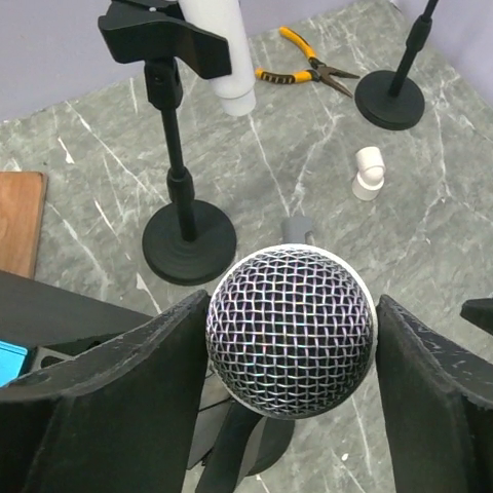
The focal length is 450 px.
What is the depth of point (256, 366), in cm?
12.2
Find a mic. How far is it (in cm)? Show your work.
Location: (292, 326)
Edge pixels: (291, 244), (291, 418)
Apparent size = 418 − 244 = 174 px
True size ≈ 5.1 cm
Distance from the camera = focal length × true size / apparent size = 450 × 5.1 / 174 = 13.2 cm
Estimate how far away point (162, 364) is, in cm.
9.6
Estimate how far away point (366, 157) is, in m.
0.57
